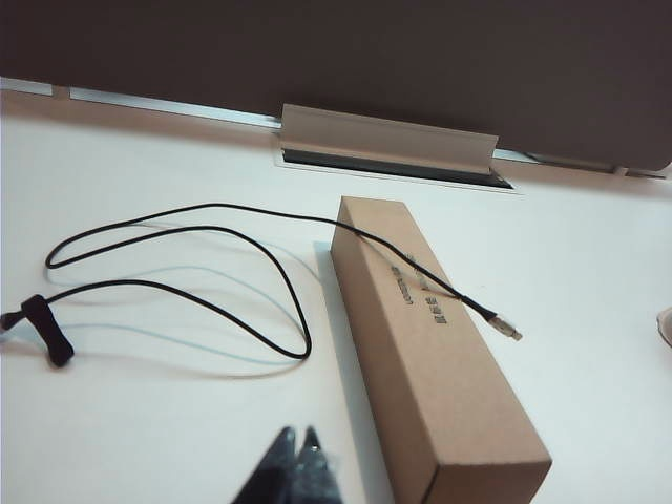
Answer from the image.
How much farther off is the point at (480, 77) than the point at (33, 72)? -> 10.5 cm
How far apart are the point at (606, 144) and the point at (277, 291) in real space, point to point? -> 78.1 cm
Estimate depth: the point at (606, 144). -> 91.5 cm
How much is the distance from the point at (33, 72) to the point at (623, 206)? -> 94.9 cm
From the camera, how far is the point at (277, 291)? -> 42.8 cm
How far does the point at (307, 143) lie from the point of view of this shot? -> 76.3 cm
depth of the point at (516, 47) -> 76.6 cm
